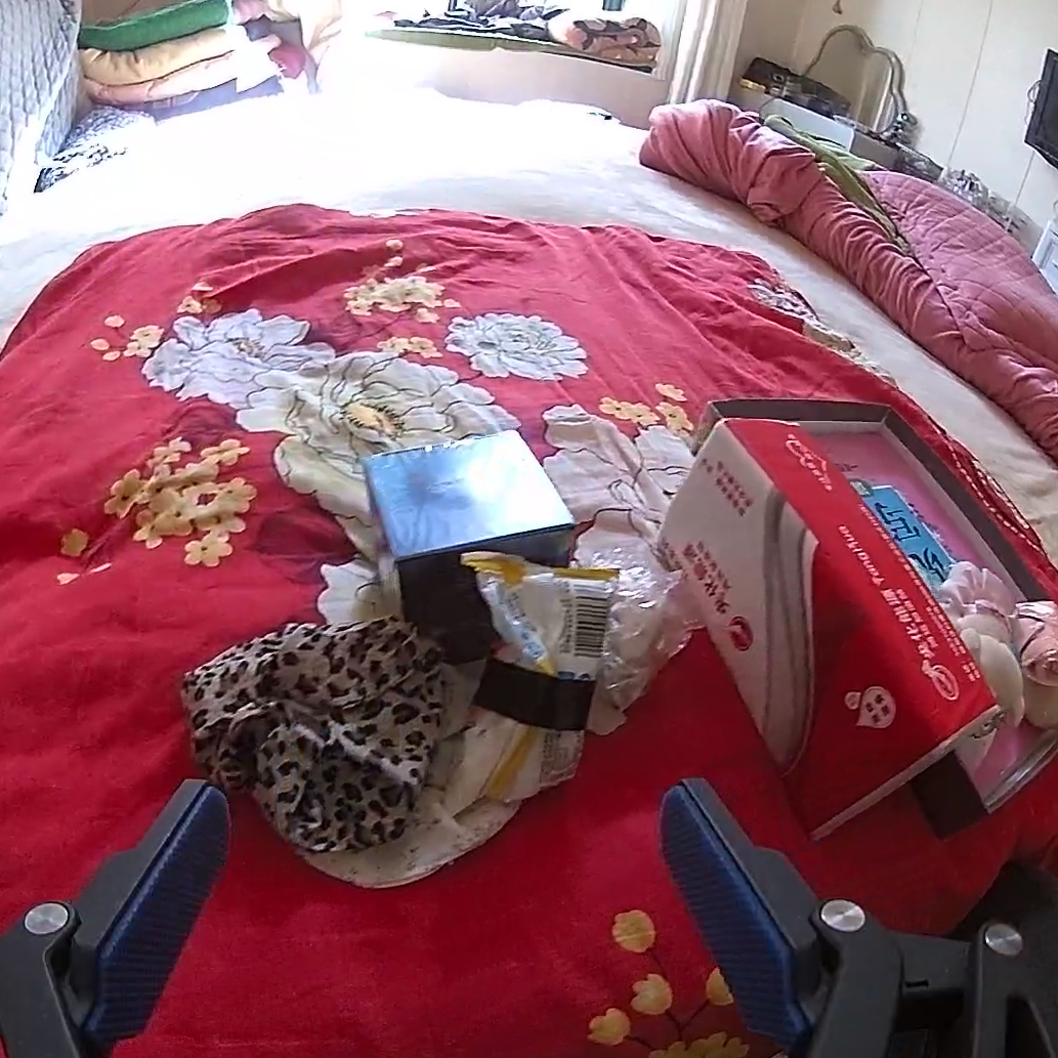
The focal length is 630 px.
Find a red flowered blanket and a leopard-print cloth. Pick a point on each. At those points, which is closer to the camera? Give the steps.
Red flowered blanket: pixel (145, 494), depth ~ 31.9 cm
Leopard-print cloth: pixel (322, 720), depth ~ 22.9 cm
Comparison: 22.9 < 31.9
Answer: leopard-print cloth
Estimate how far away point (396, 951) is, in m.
0.200
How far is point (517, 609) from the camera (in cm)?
23.4
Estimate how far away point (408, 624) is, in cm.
24.3
